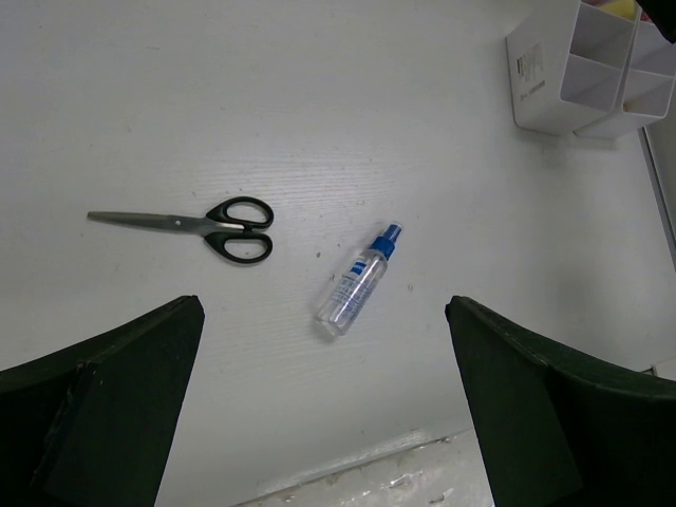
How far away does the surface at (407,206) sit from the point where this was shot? approx. 0.464 meters
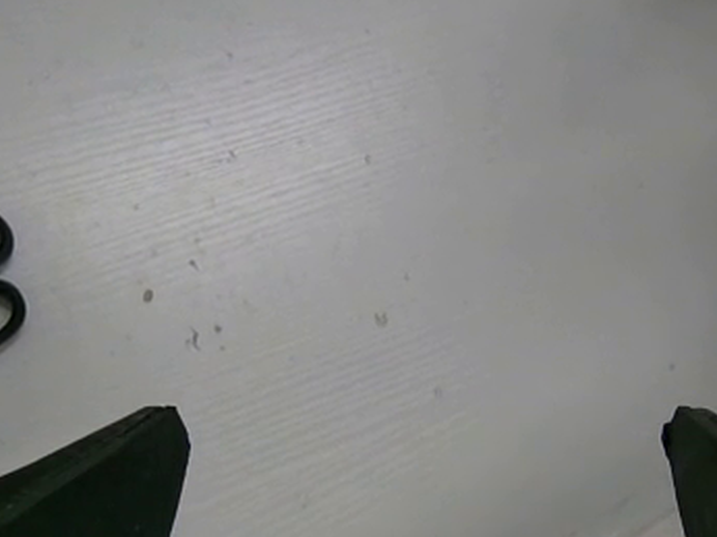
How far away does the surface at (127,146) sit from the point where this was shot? approx. 0.384 meters
